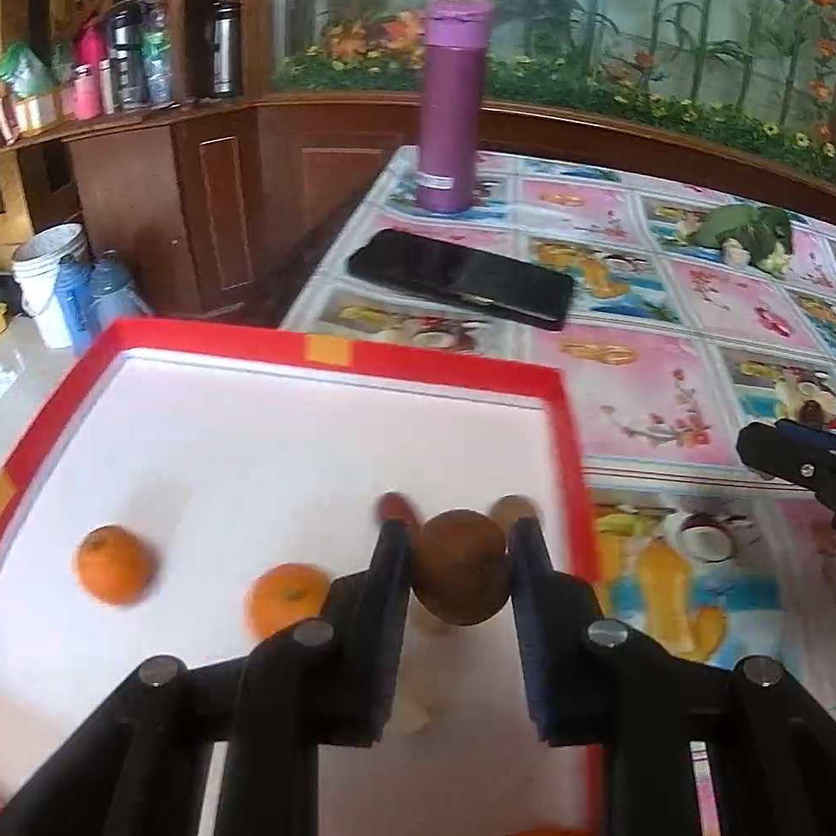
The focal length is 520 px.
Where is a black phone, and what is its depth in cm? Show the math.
Location: (462, 276)
Opposite edges: (355, 250), (571, 305)
Apparent span = sqrt((571 - 355)^2 + (305 - 250)^2) = 223 px
True span: about 17.2 cm
Depth = focal length * true span / apparent span = 520 * 17.2 / 223 = 40.1 cm
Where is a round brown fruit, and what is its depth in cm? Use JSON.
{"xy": [463, 566], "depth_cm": 11.5}
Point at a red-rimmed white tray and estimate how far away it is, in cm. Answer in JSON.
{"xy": [331, 351], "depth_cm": 27.0}
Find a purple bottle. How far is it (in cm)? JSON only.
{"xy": [453, 103], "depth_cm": 43.8}
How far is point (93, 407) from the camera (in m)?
0.237
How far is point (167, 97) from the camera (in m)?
1.159
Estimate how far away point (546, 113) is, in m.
1.160
